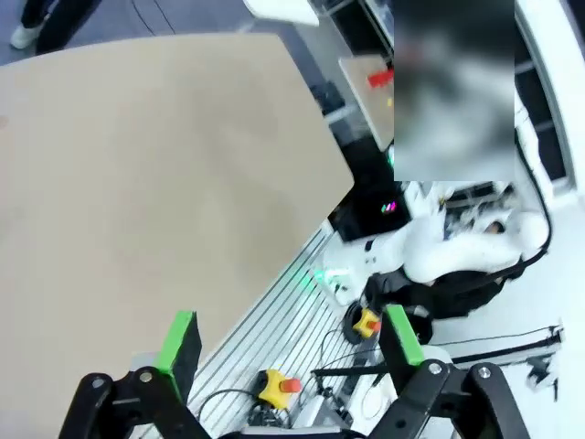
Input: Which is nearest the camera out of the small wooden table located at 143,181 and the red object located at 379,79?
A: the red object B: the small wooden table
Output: B: the small wooden table
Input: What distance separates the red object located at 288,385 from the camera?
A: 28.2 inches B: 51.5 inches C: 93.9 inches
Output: A: 28.2 inches
